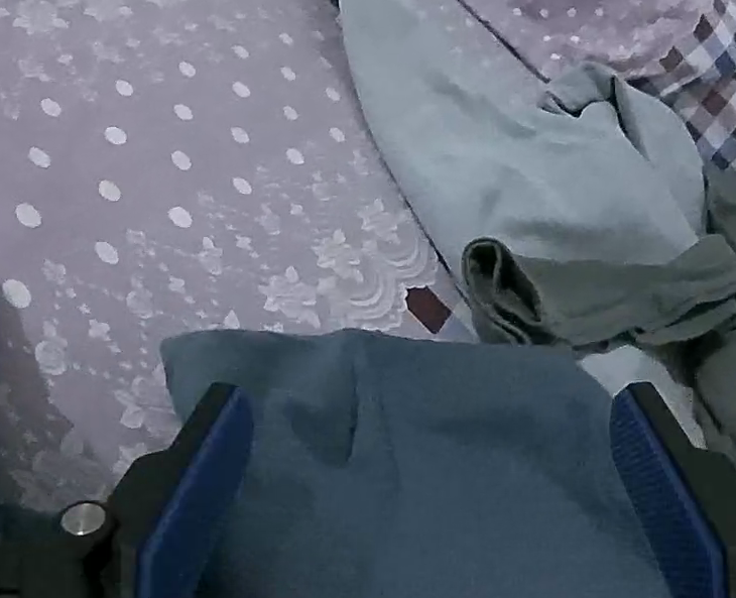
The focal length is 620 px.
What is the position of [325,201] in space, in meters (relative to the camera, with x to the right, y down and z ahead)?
(-0.020, -0.044, 0.282)

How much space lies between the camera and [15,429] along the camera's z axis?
0.13 m

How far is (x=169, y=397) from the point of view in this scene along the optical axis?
0.573ft

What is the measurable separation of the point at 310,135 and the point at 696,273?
0.26m

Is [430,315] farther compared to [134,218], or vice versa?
[430,315]

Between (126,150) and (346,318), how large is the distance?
10.9 centimetres

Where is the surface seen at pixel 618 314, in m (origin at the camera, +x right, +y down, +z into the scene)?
(0.149, 0.011, 0.350)

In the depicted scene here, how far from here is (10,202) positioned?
17.1 centimetres

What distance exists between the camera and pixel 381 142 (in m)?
0.33

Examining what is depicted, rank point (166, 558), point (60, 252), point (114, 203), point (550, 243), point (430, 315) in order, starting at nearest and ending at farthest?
point (166, 558) < point (60, 252) < point (114, 203) < point (430, 315) < point (550, 243)

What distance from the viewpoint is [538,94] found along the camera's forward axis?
49.9 centimetres

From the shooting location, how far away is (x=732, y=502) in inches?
2.86

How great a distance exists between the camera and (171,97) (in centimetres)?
25.2

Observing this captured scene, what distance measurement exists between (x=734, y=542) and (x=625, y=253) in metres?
0.34

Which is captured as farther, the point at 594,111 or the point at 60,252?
the point at 594,111

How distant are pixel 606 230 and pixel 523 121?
0.10 meters

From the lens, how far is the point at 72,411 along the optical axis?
14.8cm

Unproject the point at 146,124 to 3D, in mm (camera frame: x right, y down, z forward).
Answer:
(-91, -68, 234)

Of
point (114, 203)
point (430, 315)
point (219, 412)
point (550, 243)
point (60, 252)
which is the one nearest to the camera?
point (219, 412)

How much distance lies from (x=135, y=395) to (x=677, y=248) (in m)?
0.37

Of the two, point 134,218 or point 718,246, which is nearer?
point 134,218

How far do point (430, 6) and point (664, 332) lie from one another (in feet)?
1.07

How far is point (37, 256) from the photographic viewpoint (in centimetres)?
16.7
